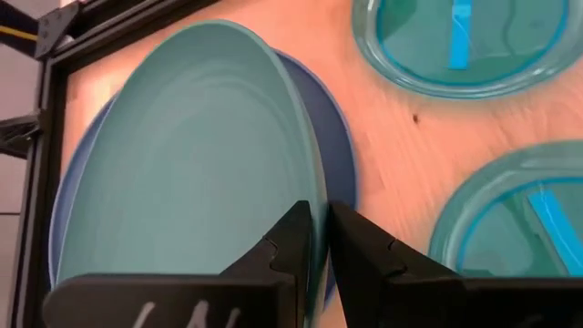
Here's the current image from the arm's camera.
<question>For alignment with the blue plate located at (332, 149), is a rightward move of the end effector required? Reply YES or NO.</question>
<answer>YES.</answer>
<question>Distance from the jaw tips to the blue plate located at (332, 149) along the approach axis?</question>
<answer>0.10 m.</answer>
